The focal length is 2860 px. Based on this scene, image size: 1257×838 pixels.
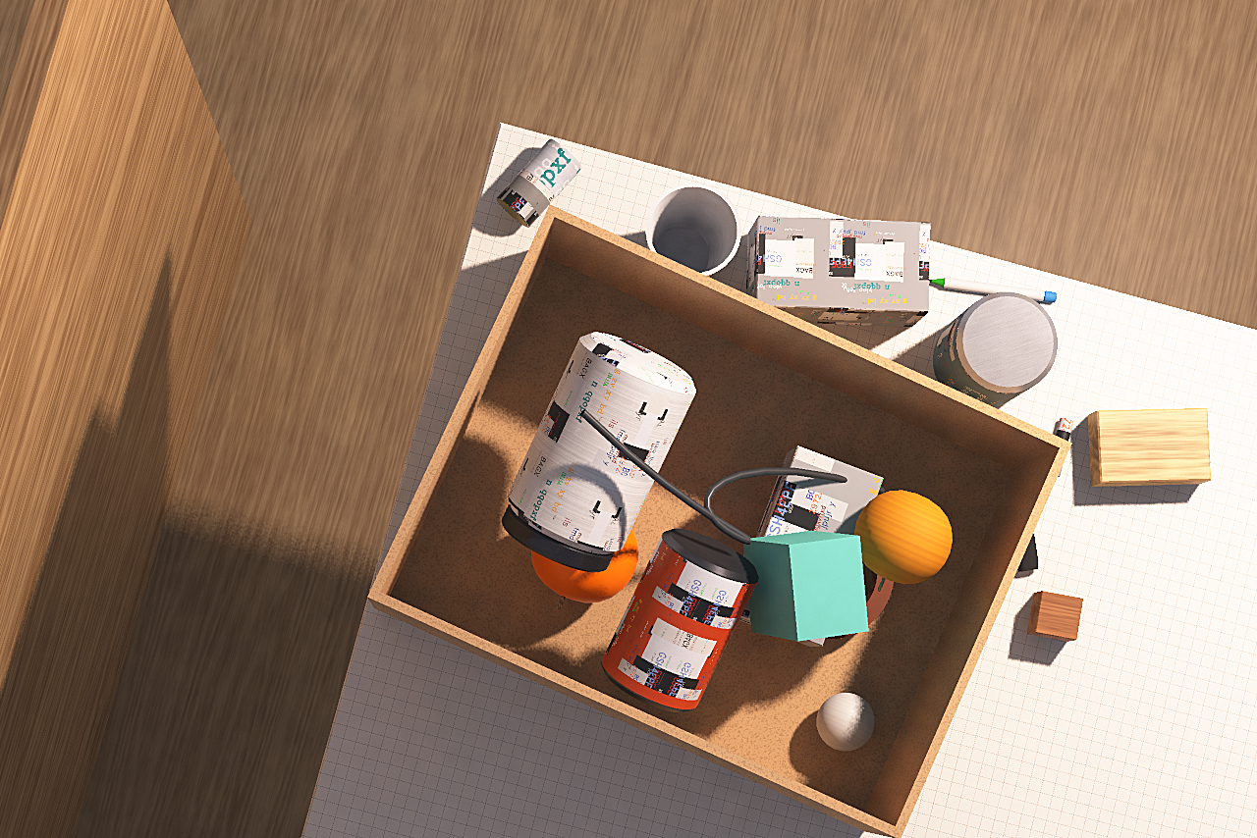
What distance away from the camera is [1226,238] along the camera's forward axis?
10.055ft

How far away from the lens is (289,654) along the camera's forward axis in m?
2.955

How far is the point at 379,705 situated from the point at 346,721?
27 mm

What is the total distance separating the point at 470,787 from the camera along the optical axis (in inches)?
83.10

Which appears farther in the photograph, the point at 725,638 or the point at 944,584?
the point at 944,584

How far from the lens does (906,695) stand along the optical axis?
2.135 metres

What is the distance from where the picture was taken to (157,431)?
2.711m

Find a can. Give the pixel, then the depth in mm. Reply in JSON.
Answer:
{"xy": [997, 348], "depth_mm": 2060}

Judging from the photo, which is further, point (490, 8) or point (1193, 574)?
point (490, 8)

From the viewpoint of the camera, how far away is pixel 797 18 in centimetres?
306.3

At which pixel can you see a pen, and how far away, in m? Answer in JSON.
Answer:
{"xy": [994, 288], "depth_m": 2.168}

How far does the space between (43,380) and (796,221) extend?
554 millimetres

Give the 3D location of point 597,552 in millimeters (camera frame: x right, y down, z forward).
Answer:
(-21, 93, 1988)

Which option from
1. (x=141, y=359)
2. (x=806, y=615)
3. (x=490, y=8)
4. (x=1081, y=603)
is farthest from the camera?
(x=490, y=8)

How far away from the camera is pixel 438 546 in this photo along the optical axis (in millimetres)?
2126

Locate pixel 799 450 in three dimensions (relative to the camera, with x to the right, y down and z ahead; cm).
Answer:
(12.2, 2.3, 204.5)

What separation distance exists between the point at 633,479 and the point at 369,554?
1.041m

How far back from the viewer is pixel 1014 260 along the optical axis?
10.000 ft

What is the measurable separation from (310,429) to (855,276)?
1.025m
